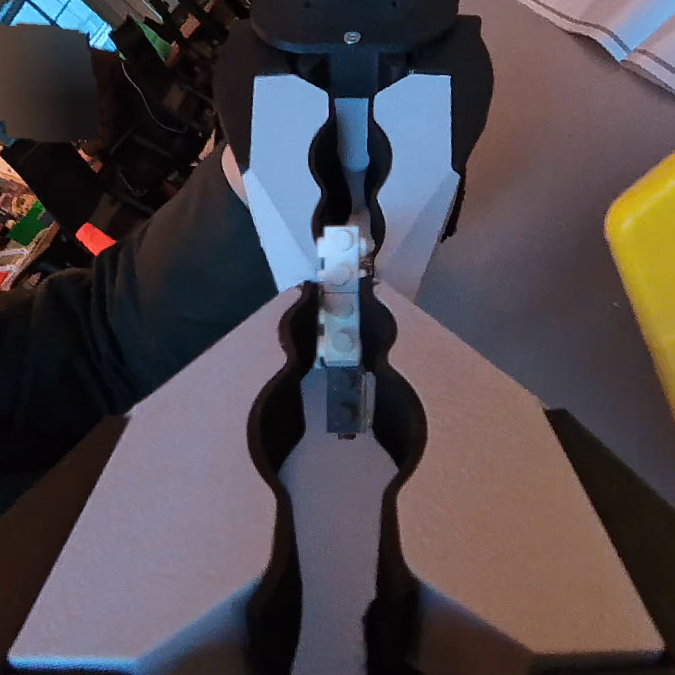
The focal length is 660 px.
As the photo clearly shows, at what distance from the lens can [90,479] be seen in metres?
0.085

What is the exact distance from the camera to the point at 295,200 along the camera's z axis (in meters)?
0.191

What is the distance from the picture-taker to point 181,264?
0.375 metres

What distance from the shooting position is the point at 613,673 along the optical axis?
6.2 centimetres

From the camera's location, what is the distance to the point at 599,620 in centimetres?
6.7

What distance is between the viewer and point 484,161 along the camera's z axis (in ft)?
1.242

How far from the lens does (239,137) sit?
0.674 feet

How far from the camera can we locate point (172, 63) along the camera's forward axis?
4218mm

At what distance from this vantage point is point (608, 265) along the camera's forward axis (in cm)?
25.3
